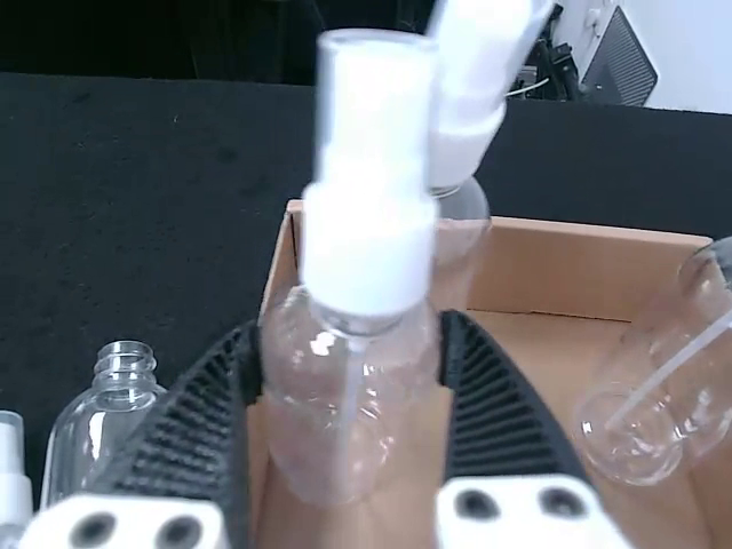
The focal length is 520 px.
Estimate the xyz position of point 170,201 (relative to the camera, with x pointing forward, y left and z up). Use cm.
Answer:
(26.0, 9.4, 3.3)

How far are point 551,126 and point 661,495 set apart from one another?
205 millimetres

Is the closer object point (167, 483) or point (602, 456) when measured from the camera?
point (167, 483)

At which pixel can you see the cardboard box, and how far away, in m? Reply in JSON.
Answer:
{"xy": [536, 287], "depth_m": 0.210}

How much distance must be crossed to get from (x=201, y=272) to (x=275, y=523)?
111 millimetres

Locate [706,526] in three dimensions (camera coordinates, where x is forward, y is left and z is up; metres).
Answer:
(0.172, -0.116, -0.086)

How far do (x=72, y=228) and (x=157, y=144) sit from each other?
0.065 meters

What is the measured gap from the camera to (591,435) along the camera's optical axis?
19.2 cm

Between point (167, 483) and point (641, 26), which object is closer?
point (167, 483)

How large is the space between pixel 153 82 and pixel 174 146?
6.4 centimetres

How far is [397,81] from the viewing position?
0.268 ft

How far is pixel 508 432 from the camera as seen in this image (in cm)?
9.1

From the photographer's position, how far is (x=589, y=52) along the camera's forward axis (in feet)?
4.559

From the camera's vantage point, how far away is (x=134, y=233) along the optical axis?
24.7 centimetres

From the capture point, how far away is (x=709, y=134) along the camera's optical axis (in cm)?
30.2

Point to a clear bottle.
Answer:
(342, 388)

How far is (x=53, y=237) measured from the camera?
0.246 metres

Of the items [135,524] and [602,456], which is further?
[602,456]

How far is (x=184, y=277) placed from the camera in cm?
23.3
